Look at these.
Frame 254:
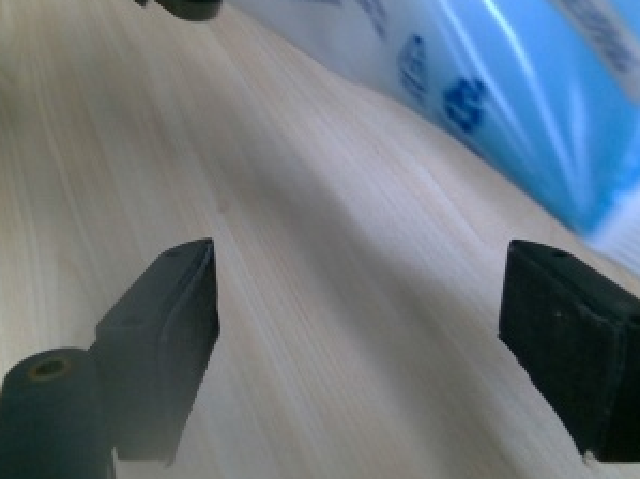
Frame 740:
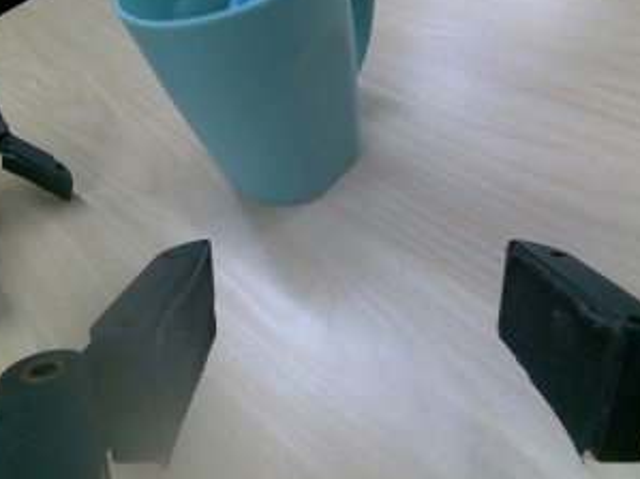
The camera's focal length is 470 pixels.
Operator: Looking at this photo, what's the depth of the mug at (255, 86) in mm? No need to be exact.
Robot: 166 mm
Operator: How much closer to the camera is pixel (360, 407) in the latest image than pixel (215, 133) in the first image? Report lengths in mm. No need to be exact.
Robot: 63 mm
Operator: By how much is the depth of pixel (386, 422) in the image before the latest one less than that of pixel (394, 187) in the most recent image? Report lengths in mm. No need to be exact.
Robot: 65 mm
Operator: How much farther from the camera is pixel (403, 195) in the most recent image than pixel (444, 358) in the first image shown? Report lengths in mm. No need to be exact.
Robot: 57 mm
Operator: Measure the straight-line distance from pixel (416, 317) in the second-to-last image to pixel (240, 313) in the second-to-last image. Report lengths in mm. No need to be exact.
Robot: 69 mm
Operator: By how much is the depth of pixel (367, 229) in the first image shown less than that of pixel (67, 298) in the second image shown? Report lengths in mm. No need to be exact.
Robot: 36 mm
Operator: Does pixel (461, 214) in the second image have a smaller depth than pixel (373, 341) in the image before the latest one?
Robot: no
